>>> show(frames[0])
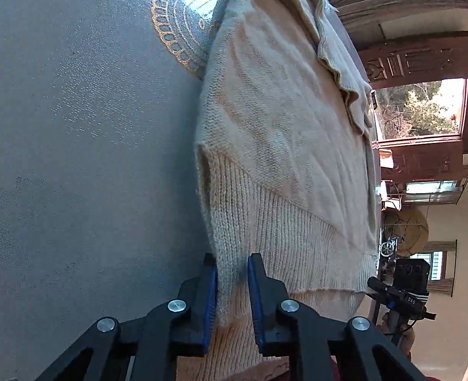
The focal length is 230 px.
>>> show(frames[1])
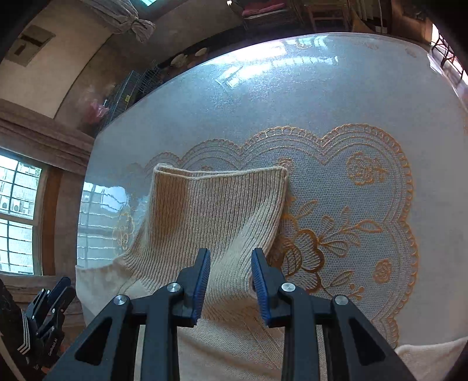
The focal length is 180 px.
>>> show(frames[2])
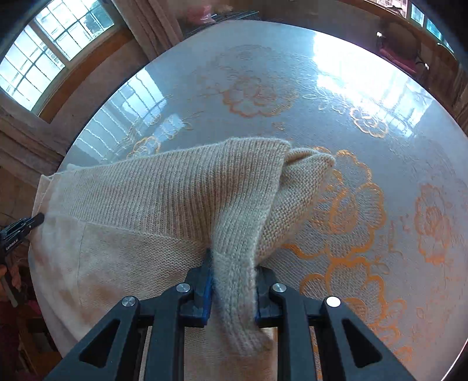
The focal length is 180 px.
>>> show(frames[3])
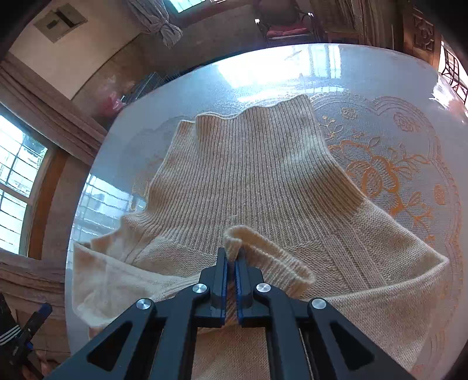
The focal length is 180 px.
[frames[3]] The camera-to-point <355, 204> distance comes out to 13 centimeters.
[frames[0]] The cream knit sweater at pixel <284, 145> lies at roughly 17 centimeters from the camera.
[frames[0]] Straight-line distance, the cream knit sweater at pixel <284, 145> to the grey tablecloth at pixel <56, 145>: 15 centimeters.
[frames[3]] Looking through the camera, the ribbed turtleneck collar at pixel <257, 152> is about 19 centimeters away.
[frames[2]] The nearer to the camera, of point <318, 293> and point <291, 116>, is point <318, 293>.
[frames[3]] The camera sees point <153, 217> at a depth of 21 centimeters.
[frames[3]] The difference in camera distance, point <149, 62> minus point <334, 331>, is 157 centimeters.
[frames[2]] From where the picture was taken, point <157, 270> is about 13 centimeters away.
